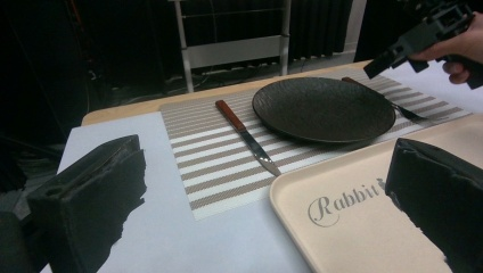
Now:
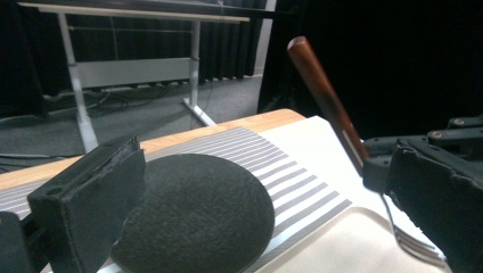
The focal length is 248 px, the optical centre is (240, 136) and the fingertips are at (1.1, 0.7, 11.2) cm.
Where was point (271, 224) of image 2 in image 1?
[393, 119]
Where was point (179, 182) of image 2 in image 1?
[304, 95]
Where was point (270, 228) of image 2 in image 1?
[392, 121]
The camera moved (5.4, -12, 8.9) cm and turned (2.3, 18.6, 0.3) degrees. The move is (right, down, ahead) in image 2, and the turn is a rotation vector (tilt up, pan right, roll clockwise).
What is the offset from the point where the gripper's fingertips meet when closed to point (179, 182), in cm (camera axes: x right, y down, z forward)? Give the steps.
In image 1: (304, 95)
Lens distortion: small
Without the rotation = (304, 95) rotated by (-2.3, -18.6, -0.3) degrees = (222, 106)
Shift in y = 106 - 182 = -76 px
Pixels from centre = 106 - 136 = -30 px
Depth = (focal length * move down - pixels from centre * move ahead) / shift = (248 * (-12) - (-30) * 8.9) / (-76) = (-2976 - (-267)) / (-76) = -2709 / (-76) = 35.6 cm
Right of the camera = (x - centre x) * depth / focal length = (179 - 240) * 35.6 / 248 = -8.8 cm
Down from the camera = (y - centre y) * depth / focal length = (182 - 136) * 35.6 / 248 = 6.6 cm
Offset = (right, down, depth) - fingertips = (-8.8, 6.6, 35.6) - (1.1, 0.7, 11.2) = (-9.9, 5.9, 24.4) cm
Between the fingers? no
